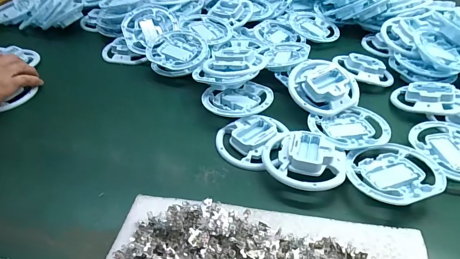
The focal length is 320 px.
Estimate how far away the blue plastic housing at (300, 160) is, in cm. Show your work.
Edges: (262, 160), (346, 161)
True size ~ 10.0 cm
Apparent size = sqrt((346 - 262)**2 + (161 - 160)**2) = 84 px
Depth = focal length * true size / apparent size = 320 * 10.0 / 84 = 38.1 cm
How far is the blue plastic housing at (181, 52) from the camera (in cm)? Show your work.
Edges: (145, 55), (208, 47)
True size ~ 11.1 cm
Apparent size = sqrt((208 - 145)**2 + (55 - 47)**2) = 64 px
Depth = focal length * true size / apparent size = 320 * 11.1 / 64 = 55.5 cm
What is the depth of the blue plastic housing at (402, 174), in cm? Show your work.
Edges: (346, 176), (446, 177)
True size ~ 11.8 cm
Apparent size = sqrt((446 - 346)**2 + (177 - 176)**2) = 100 px
Depth = focal length * true size / apparent size = 320 * 11.8 / 100 = 37.8 cm
